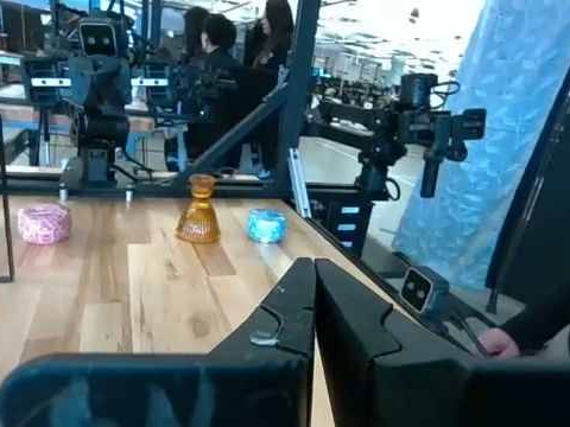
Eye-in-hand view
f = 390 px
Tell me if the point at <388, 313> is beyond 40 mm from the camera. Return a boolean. true
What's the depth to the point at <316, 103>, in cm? 101.6 cm
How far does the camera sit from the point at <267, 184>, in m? 0.827 m
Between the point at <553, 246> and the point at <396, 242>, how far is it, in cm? 81.1 cm
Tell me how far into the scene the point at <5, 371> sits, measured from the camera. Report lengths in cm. 30.1 cm
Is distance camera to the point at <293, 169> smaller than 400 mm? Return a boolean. false
